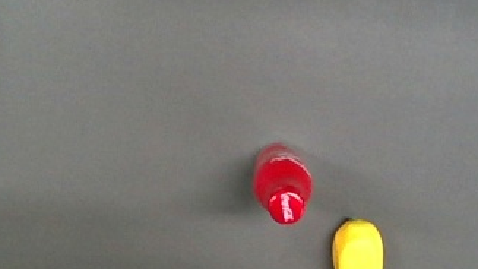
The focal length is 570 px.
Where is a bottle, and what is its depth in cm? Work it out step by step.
Location: (281, 176)
Edges: (255, 184), (312, 184)
Apparent size = 312 − 255 = 57 px
True size ≈ 4.8 cm
Depth = focal length × true size ÷ apparent size = 570 × 4.8 ÷ 57 = 48.0 cm
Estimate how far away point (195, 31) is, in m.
0.585
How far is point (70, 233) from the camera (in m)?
0.614
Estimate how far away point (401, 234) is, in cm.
61.1
